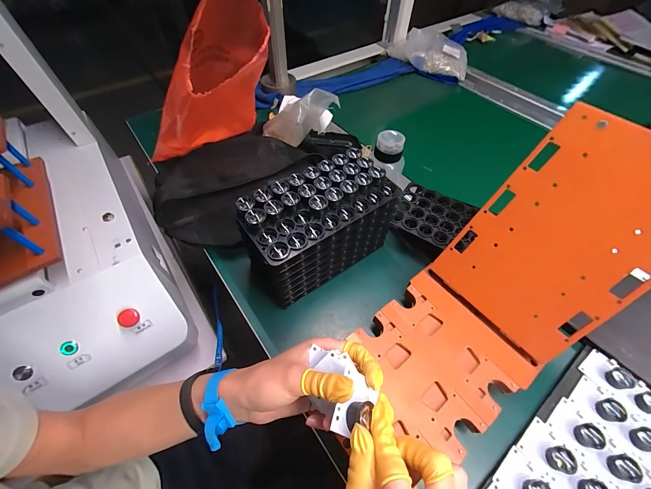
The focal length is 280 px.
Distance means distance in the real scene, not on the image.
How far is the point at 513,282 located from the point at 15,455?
0.54 metres

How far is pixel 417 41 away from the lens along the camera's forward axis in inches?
32.38

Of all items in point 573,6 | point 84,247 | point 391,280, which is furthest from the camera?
point 573,6

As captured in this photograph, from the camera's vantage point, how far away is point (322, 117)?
21.16 inches

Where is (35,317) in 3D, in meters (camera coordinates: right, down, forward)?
(-0.420, 0.106, 0.400)

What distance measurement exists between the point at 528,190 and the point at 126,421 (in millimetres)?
509

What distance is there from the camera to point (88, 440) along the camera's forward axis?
0.985 ft

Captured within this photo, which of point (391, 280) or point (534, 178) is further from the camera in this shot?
point (391, 280)

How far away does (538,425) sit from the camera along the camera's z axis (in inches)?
12.09

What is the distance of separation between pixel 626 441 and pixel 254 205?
1.581ft

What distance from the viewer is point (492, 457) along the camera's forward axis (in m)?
0.29

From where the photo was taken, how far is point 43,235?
427mm

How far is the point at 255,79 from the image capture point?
48.9cm

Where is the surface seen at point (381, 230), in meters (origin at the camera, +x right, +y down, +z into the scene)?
(0.084, -0.020, 0.415)

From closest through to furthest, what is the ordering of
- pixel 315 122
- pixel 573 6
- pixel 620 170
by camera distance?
1. pixel 620 170
2. pixel 315 122
3. pixel 573 6

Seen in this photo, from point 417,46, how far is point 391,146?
2.008ft

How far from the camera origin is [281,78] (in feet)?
2.28

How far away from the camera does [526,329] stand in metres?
0.32

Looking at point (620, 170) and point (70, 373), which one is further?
point (70, 373)

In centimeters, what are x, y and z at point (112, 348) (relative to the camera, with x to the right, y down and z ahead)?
(-34.5, 16.8, 44.7)

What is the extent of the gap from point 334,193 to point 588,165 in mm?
260

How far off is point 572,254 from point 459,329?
143mm

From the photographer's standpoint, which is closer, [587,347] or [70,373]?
[587,347]
